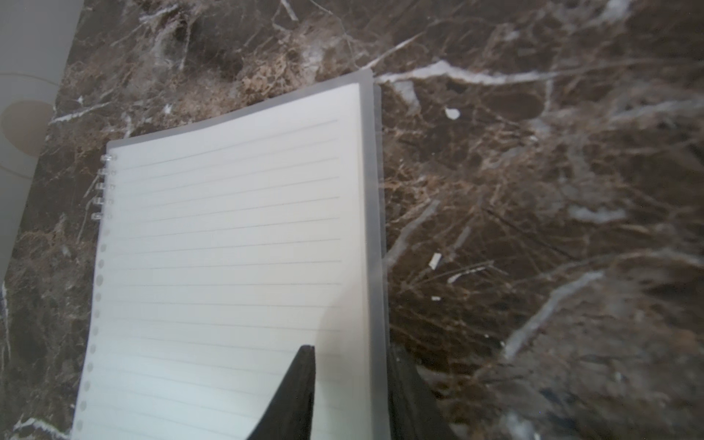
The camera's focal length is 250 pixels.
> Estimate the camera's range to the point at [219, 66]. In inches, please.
approx. 6.4 in
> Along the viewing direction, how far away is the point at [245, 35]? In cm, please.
approx. 15.9 cm
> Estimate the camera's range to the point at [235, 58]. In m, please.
approx. 0.159 m
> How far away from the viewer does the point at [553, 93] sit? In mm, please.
approx. 94 mm
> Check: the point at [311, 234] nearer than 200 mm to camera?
yes
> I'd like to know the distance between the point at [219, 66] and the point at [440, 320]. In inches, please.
approx. 7.5 in
